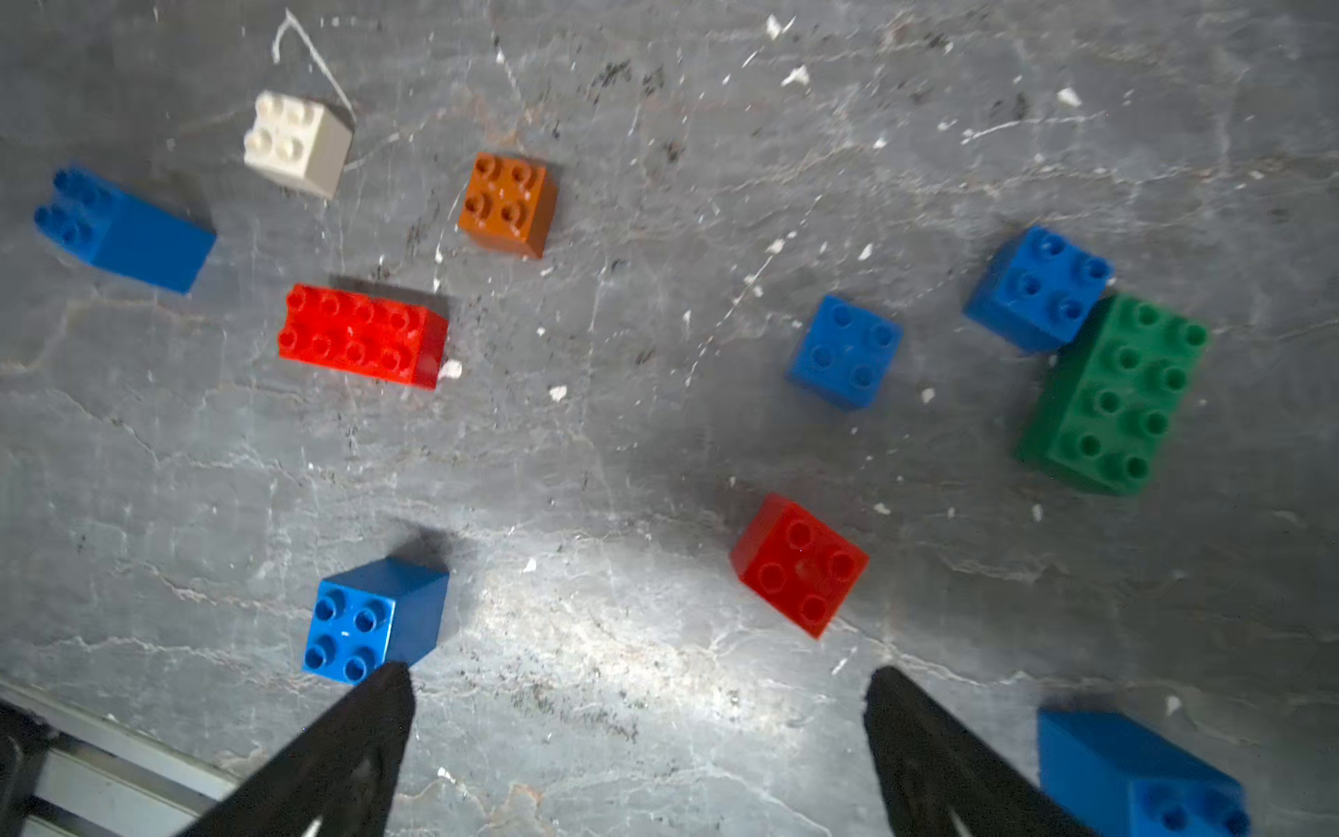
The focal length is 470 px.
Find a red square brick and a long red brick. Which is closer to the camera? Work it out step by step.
Red square brick: pixel (799, 565), depth ~ 15.7 cm
Long red brick: pixel (362, 335), depth ~ 20.1 cm
Depths: 15.7 < 20.1
Answer: red square brick
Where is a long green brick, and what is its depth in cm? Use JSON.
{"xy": [1116, 396], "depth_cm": 16.5}
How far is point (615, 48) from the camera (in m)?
0.22
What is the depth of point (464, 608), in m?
0.21
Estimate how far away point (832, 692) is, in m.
0.19
